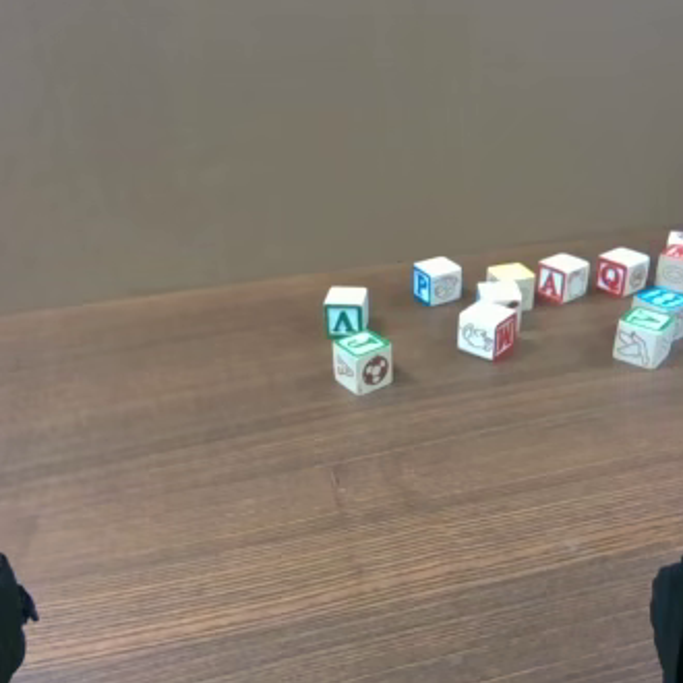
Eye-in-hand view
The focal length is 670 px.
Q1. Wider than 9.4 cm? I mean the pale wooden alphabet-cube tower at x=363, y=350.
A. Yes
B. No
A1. B. No

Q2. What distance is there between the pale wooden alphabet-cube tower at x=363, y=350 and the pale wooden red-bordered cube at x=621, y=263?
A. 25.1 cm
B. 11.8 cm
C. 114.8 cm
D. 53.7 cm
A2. A. 25.1 cm

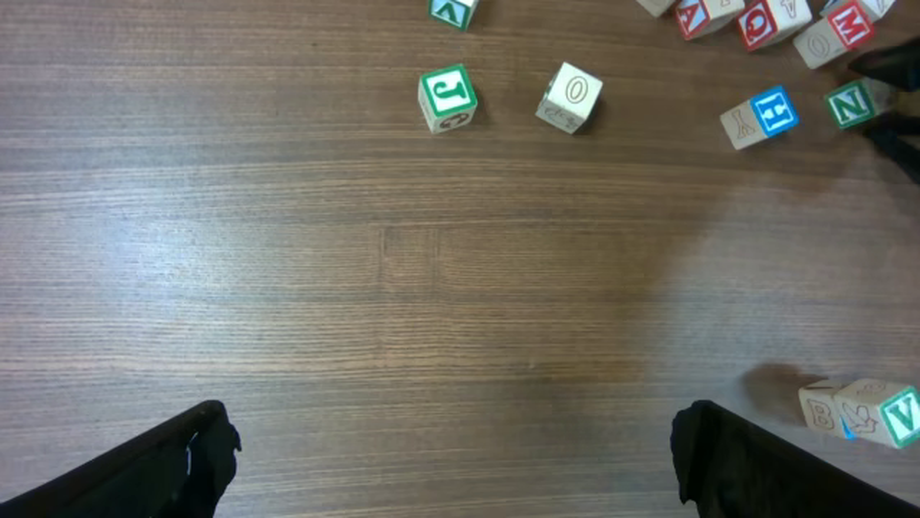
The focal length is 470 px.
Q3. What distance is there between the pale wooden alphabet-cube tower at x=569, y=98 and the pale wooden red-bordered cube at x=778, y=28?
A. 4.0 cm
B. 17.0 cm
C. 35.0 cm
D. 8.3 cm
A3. B. 17.0 cm

